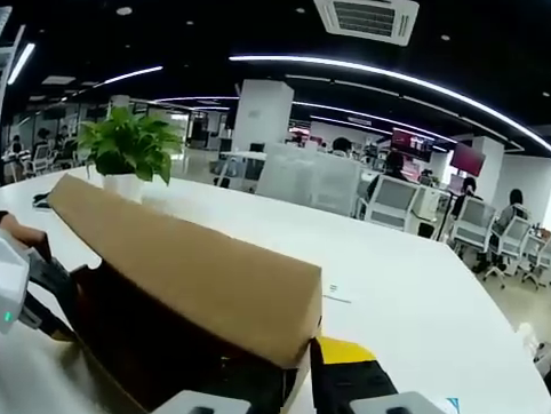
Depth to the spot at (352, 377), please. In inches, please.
2.5 in

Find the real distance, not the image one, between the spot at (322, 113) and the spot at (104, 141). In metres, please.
5.121 m

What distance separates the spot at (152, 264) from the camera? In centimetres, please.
11.0 cm

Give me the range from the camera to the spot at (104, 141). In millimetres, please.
530 mm

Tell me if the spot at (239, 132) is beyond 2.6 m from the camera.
Yes

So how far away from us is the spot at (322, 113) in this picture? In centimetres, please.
503.7 cm

